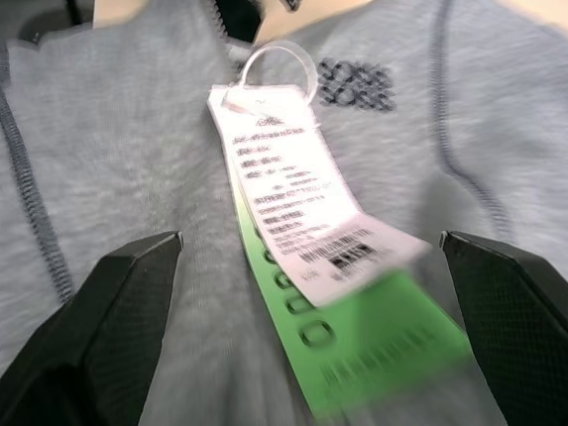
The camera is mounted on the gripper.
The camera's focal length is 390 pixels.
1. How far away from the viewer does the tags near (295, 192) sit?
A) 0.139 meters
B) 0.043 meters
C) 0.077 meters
A
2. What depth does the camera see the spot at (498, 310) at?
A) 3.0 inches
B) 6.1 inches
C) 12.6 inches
A
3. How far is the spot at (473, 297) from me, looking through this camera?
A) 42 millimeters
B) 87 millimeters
B
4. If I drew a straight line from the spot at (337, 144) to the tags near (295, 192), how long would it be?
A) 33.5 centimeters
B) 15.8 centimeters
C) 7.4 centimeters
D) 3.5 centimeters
D
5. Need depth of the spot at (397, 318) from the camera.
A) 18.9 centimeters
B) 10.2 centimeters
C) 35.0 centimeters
B
